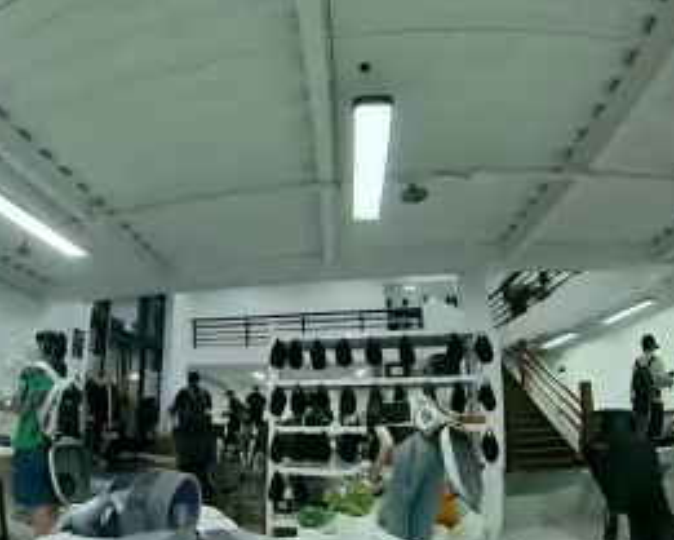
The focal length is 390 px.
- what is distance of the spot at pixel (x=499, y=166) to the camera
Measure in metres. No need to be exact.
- About 3.08m
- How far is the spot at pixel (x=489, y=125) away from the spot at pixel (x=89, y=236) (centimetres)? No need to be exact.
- About 346cm
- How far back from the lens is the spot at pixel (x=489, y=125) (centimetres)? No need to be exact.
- About 265cm
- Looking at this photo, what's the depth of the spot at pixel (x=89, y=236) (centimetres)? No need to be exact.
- About 328cm
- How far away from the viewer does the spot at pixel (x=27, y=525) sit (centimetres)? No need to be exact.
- About 197cm
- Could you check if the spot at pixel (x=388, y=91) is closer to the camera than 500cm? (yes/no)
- Yes
